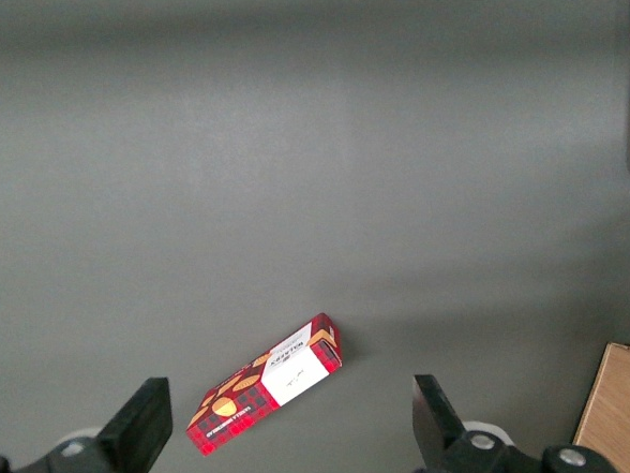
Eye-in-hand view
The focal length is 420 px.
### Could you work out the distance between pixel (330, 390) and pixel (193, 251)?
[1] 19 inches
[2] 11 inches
[2] 11 inches

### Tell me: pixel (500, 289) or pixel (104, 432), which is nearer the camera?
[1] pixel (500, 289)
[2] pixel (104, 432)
[2] pixel (104, 432)

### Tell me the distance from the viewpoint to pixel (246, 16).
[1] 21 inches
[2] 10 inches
[1] 21 inches

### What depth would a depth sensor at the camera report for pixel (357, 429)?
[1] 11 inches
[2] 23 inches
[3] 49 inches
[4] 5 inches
[2] 23 inches

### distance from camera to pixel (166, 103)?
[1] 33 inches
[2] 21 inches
[2] 21 inches

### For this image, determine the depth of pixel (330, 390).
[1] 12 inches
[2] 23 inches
[2] 23 inches

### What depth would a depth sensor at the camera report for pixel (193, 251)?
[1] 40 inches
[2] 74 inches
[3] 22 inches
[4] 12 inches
[3] 22 inches

